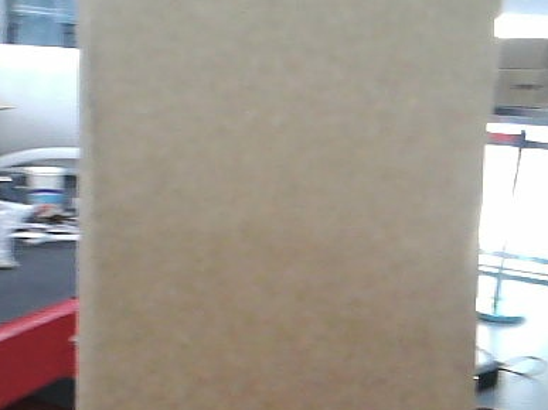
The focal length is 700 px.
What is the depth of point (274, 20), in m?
0.08
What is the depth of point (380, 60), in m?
0.08
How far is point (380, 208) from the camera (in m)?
0.08
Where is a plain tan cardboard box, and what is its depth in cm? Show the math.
Pixel: (283, 118)
Edges: (81, 294), (473, 294)
Size in the image = 473 − 81 = 392 px
Actual size ≈ 4.6 cm
Distance = focal length × actual size / size in the image = 700 × 4.6 / 392 = 8.2 cm
